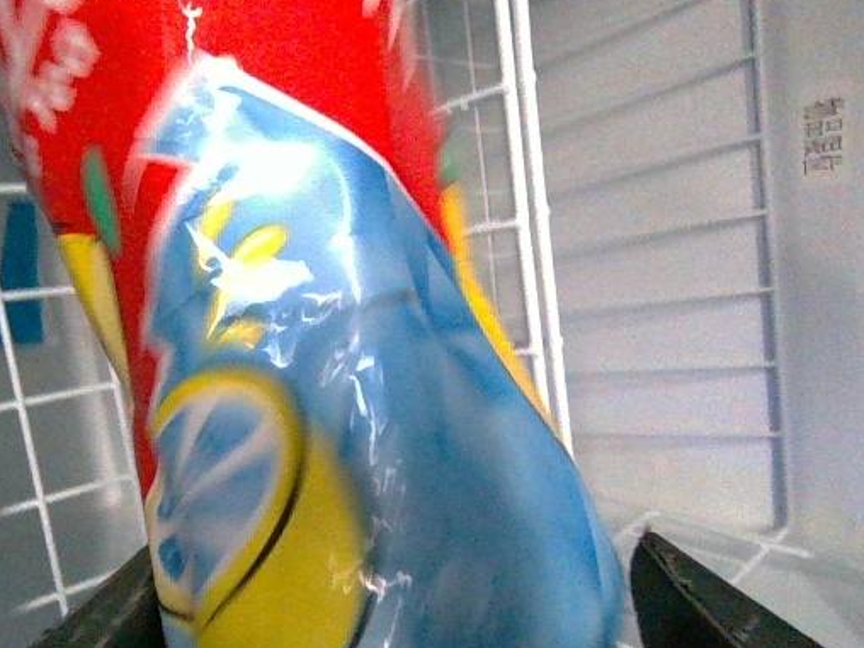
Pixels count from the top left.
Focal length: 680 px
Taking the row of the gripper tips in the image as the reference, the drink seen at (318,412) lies above it.
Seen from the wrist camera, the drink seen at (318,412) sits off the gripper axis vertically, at 1.3 in up.
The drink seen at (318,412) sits 2.8 in from the camera.
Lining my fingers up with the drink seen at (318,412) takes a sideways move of 0.4 in left.
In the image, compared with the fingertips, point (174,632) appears lower.
